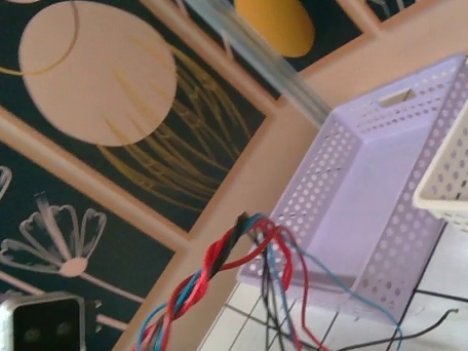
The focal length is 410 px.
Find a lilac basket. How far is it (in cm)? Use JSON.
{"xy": [347, 207], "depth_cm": 62.4}
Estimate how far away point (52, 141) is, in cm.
67.3
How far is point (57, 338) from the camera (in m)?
0.260
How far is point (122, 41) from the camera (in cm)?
72.8
